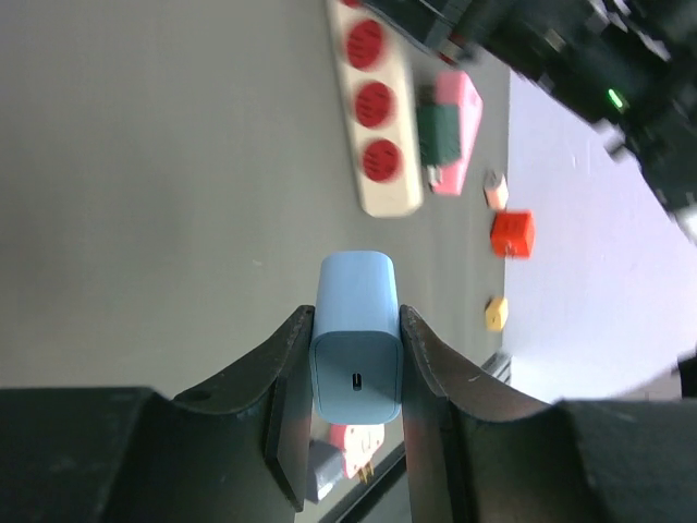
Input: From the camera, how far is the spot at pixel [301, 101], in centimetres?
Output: About 31.0 centimetres.
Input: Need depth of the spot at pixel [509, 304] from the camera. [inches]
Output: About 34.8 inches.
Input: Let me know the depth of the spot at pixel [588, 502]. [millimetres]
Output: About 32 millimetres.
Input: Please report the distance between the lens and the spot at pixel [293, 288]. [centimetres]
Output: About 31.4 centimetres.
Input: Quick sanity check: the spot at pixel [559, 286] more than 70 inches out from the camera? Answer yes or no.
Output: No.
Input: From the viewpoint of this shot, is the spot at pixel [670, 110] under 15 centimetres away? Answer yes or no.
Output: No.
